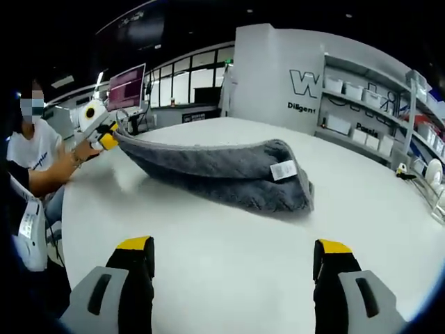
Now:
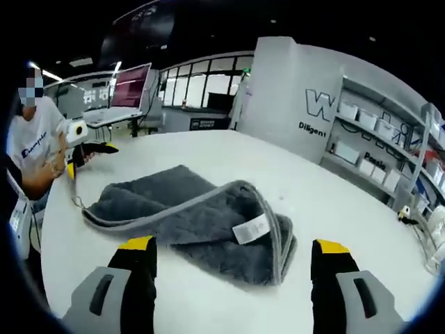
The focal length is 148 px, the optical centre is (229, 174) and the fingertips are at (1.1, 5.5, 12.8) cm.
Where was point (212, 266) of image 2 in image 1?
[252, 203]
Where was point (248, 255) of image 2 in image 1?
[283, 188]
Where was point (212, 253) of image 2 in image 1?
[252, 192]
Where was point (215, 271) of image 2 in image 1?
[254, 208]
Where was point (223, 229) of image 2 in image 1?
[263, 167]
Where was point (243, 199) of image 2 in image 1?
[277, 150]
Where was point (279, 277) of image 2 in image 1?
[312, 204]
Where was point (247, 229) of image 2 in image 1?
[281, 168]
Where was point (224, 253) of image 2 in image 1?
[263, 191]
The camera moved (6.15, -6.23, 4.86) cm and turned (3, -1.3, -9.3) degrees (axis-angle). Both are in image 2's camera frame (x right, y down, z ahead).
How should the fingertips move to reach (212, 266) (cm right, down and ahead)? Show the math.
Same point in image 1: (252, 203)
Lens distortion: too large to triangulate
Estimated depth ≈ 17.8 cm
Right of the camera ≈ -2.5 cm
Down from the camera ≈ 13.1 cm
Offset = (right, down, depth) - fingertips = (-2.5, 13.1, 17.8) - (1.1, 5.5, 12.8) = (-3.6, 7.6, 5.0) cm
Between the fingers? no
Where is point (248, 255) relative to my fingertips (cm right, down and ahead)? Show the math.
Same point in image 1: (283, 188)
Lens distortion: too large to triangulate
Estimated depth ≈ 18.6 cm
Right of the camera ≈ 2.7 cm
Down from the camera ≈ 11.5 cm
Offset = (right, down, depth) - fingertips = (2.7, 11.5, 18.6) - (1.1, 5.5, 12.8) = (1.6, 6.0, 5.8) cm
Between the fingers? no
